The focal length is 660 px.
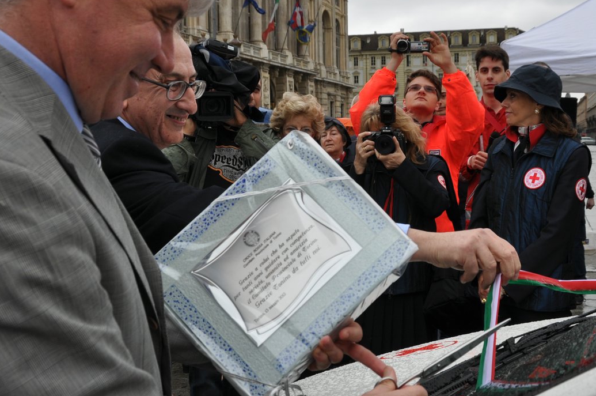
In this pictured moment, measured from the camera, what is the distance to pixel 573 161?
11.6 feet

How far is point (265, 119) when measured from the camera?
15.6ft

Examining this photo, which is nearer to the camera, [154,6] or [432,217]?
[154,6]

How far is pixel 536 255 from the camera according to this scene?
3.39m

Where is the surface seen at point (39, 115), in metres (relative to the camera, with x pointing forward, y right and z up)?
(1.12, -0.42, 0.13)

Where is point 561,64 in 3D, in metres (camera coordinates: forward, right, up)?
(6.71, 2.75, 1.39)

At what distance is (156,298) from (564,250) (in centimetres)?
276

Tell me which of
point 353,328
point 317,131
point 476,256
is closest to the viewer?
point 353,328

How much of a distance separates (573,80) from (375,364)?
781 centimetres

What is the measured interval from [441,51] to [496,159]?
3.27ft

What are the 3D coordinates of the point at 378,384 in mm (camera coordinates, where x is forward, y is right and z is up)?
(1345, 167, -388)

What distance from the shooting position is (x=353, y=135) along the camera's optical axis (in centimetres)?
725

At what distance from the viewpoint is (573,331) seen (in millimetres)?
1462

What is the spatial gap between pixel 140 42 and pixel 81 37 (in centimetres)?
9

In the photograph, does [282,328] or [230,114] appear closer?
[282,328]

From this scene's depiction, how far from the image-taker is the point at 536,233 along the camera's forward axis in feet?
11.7

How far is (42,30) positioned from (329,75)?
57.6 m

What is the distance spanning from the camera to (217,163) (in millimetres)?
3665

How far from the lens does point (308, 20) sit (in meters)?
55.1

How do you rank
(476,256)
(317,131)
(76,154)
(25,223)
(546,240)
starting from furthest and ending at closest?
(317,131) → (546,240) → (476,256) → (76,154) → (25,223)

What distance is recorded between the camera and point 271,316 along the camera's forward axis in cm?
135

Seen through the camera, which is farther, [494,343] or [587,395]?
[494,343]

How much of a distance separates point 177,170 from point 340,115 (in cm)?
5520
